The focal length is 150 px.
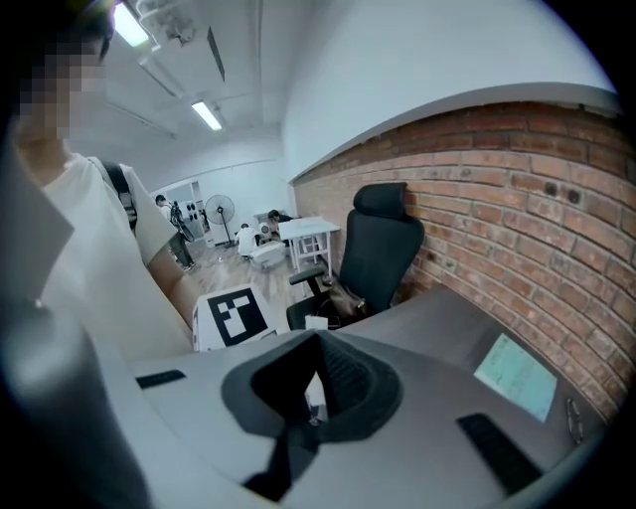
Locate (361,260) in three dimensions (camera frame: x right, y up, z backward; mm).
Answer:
(238, -31, -859)

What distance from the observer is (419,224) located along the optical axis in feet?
1.787

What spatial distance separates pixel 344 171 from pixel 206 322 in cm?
134.6

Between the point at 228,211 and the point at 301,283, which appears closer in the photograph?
the point at 301,283

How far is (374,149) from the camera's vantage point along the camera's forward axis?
0.759 m

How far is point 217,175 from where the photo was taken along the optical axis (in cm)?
317.1

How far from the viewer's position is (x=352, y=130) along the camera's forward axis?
2.306 ft

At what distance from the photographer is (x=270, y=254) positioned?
96.98 inches

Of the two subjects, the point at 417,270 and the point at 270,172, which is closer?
the point at 417,270

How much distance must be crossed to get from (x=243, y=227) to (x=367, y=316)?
2.890 m

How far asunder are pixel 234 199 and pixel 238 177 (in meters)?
0.582

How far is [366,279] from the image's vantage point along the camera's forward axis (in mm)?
815

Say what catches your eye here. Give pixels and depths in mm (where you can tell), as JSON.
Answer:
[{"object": "black office chair", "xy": [383, 254], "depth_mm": 717}, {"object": "teal notebook", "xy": [516, 377]}]

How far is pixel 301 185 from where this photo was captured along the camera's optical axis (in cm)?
278.6

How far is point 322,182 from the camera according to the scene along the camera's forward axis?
1.700 m

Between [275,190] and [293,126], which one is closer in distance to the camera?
[293,126]

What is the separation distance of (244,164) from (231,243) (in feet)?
6.986

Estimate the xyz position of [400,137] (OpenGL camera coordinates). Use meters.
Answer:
(0.386, 0.566, -0.558)
